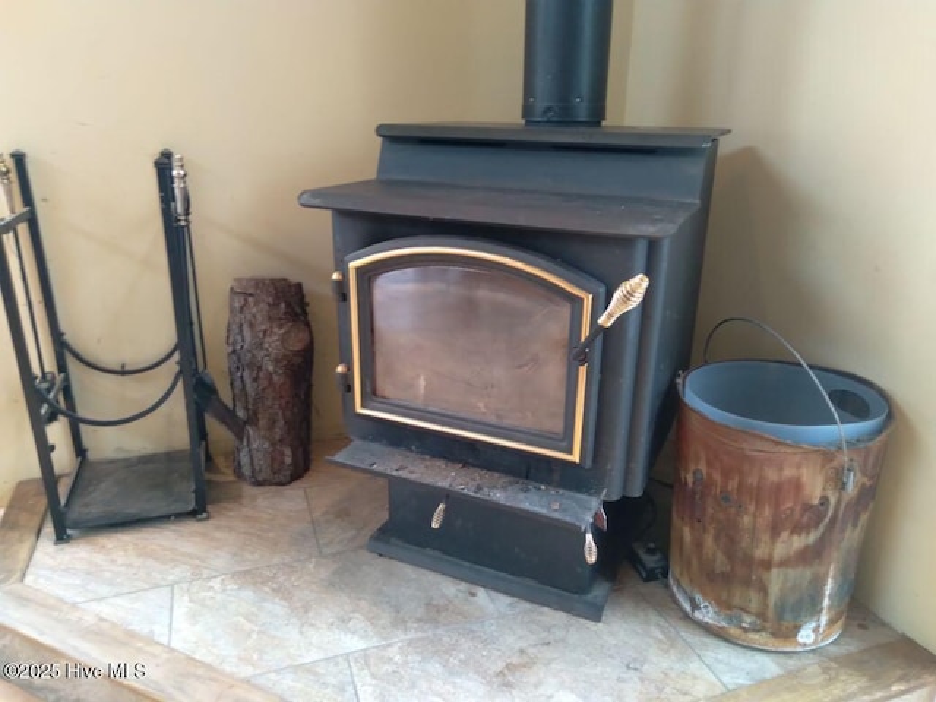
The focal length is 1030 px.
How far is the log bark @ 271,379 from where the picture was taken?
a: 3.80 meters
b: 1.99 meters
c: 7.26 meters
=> b
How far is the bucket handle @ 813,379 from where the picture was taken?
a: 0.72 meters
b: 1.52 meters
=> b
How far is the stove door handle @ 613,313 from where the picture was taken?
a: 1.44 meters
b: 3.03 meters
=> a
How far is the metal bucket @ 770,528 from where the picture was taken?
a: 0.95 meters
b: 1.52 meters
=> b
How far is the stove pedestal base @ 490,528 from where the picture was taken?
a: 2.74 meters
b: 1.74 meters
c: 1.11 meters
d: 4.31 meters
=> b
